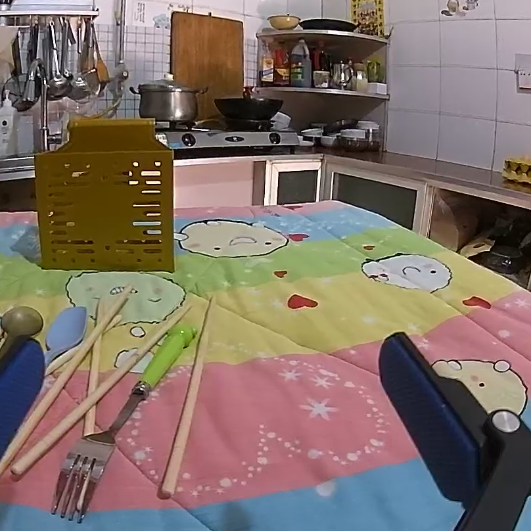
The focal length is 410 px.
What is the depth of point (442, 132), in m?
1.79
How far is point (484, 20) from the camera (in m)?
1.44
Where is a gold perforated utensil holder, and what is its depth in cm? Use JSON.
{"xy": [107, 213], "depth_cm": 42.4}
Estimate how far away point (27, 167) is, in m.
1.19
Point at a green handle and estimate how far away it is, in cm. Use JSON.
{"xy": [169, 351], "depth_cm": 27.5}
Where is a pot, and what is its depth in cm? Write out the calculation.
Position in the image: (169, 102)
Endpoints: (159, 122), (171, 76)
Apparent span = √((171 - 159)² + (122 - 76)²) = 48 px
True span ≈ 19.5 cm
Distance = focal length × true span / apparent span = 410 × 19.5 / 48 = 166.6 cm
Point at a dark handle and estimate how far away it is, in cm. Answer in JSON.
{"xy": [23, 322], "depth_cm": 29.7}
